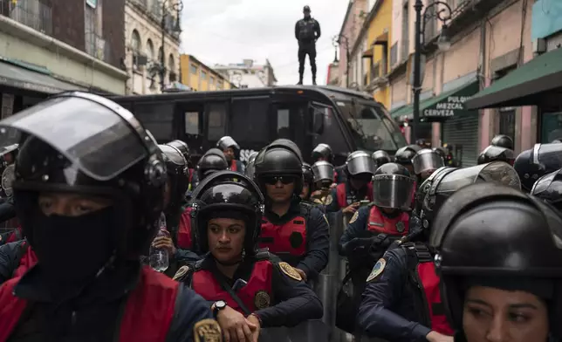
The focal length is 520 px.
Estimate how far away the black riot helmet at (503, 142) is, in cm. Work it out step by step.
Edges: (491, 140), (513, 145)
Actual size ≈ 34.1 cm
Size in the image = √((513 − 491)² + (145 − 140)²) = 23 px
Distance from the camera = focal length × actual size / size in the image = 520 × 34.1 / 23 = 771.0 cm
